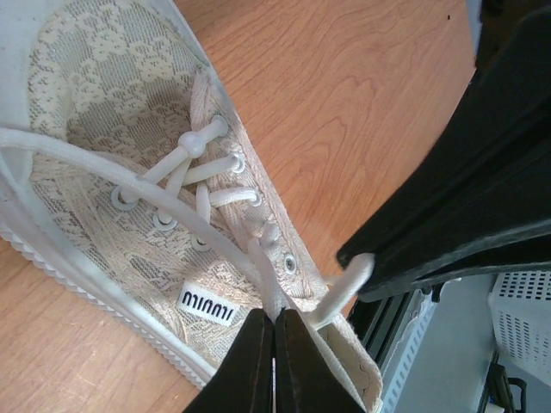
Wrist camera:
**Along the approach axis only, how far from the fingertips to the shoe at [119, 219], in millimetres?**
28

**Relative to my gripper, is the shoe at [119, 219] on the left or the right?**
left

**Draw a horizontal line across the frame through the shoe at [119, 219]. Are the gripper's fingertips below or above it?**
below

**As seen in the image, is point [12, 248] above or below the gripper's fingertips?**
above

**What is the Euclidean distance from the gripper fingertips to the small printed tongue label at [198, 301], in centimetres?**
4.1

